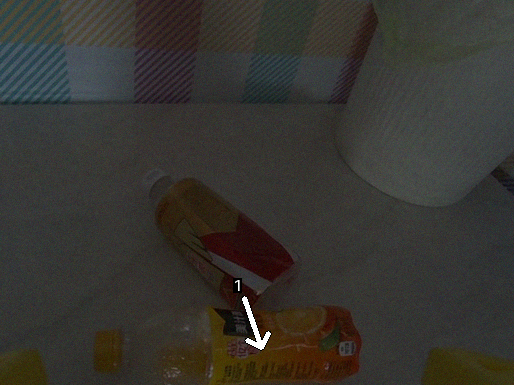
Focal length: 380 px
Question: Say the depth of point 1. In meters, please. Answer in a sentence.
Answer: The range from the camera to point 1 is 0.277 m.

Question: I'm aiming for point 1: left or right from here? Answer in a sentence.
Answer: From the hand's current position, point 1 is to the right.

